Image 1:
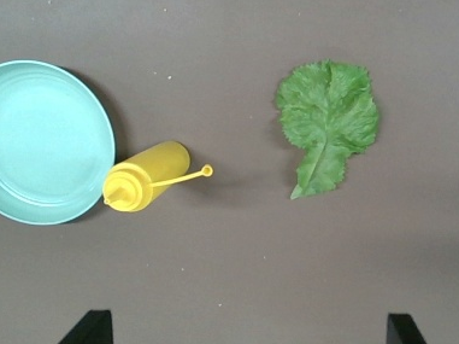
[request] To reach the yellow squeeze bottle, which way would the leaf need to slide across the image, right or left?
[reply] left
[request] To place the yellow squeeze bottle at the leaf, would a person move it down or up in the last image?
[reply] up
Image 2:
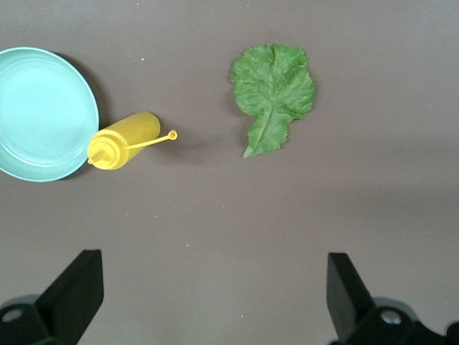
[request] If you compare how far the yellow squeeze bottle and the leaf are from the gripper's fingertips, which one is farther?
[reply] leaf
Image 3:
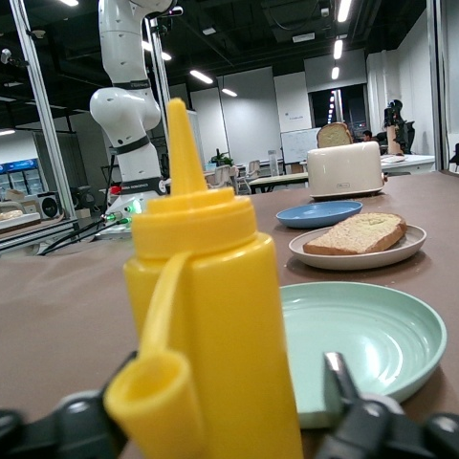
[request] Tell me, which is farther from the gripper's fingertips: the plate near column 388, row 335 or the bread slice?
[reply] bread slice
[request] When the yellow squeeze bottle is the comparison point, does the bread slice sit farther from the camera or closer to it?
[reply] farther
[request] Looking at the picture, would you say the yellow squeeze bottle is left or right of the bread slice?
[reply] left
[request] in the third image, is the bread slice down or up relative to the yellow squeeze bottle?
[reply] up
